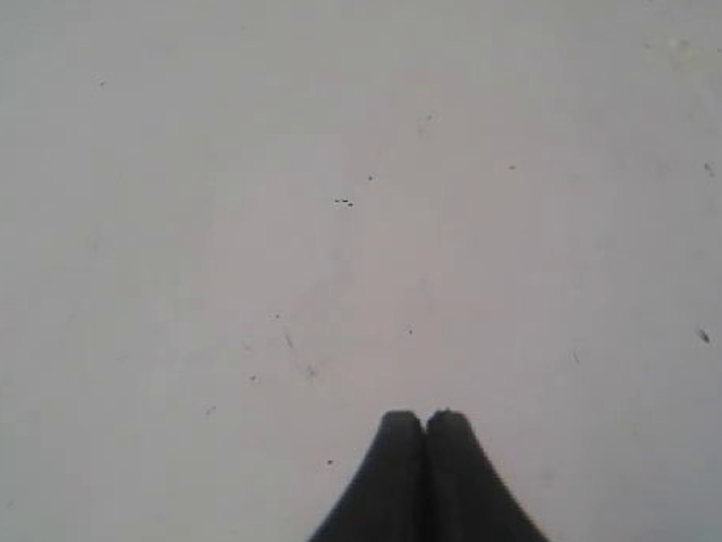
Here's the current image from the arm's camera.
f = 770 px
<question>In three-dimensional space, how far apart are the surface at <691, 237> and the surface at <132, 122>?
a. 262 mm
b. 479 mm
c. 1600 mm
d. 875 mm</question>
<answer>a</answer>
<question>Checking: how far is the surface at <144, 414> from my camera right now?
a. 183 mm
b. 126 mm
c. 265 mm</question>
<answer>c</answer>
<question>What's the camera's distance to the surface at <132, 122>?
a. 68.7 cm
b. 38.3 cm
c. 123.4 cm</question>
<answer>b</answer>
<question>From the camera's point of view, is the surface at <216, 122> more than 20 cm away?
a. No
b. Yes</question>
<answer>b</answer>
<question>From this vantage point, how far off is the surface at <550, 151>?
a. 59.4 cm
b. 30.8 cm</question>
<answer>b</answer>
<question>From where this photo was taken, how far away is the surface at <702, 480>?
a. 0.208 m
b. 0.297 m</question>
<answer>a</answer>
